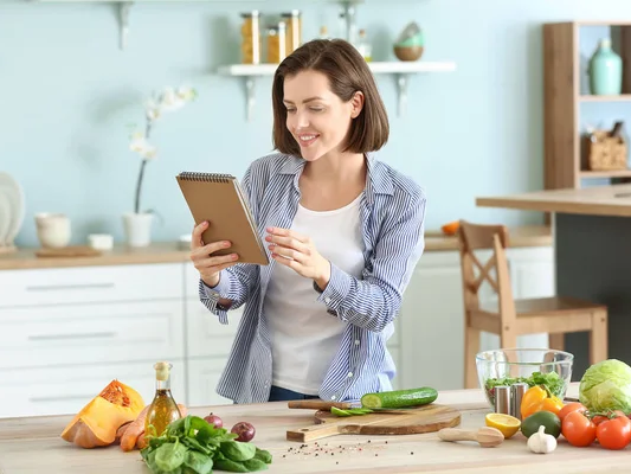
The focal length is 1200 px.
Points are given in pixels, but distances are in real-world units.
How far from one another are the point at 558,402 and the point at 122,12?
3.41 metres

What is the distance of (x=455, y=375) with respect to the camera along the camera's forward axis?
506 cm

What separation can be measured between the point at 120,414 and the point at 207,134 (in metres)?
3.24

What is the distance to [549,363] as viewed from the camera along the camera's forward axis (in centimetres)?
221

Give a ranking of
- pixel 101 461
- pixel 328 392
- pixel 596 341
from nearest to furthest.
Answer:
1. pixel 101 461
2. pixel 328 392
3. pixel 596 341

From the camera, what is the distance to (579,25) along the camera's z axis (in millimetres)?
5431

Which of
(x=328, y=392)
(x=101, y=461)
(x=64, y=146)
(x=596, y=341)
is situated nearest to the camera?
(x=101, y=461)

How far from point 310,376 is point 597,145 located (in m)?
3.34

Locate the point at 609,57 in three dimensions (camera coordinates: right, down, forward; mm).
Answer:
(1317, -805, 5376)

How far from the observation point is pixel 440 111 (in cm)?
550

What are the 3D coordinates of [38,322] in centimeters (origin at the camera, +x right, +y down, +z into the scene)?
(-105, 32, 455)

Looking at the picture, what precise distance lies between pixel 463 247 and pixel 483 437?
252 cm

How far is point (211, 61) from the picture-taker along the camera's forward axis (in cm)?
519

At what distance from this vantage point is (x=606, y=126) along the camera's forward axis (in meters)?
5.65

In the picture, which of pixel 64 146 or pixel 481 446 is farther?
pixel 64 146

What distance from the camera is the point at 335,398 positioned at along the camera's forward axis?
7.95 feet

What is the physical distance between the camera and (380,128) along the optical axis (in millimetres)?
2525

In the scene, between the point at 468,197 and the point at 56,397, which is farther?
the point at 468,197

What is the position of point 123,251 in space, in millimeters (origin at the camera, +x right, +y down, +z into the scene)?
(-766, 59, 4793)

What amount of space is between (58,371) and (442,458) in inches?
114

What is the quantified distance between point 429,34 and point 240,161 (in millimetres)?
1056

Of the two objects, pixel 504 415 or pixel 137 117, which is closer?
pixel 504 415

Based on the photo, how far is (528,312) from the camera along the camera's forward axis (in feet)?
13.9
